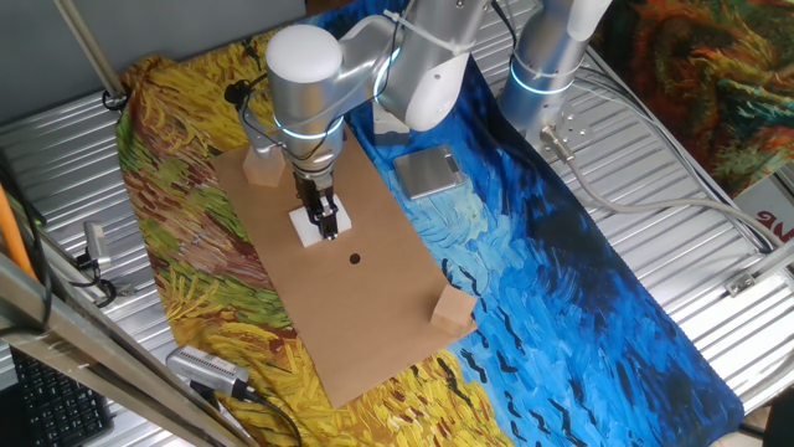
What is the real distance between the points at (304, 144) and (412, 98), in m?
0.18
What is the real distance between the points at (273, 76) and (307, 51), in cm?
6.9
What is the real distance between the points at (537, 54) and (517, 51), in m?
0.06
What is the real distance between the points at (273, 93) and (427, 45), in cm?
21.4
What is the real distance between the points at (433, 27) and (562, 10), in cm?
33.2
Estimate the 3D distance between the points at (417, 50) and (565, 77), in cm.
44.2
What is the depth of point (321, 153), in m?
0.84
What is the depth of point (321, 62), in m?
0.69
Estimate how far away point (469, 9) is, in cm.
67.3
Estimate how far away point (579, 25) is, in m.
0.93
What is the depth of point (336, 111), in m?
0.79
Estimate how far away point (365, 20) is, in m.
0.78
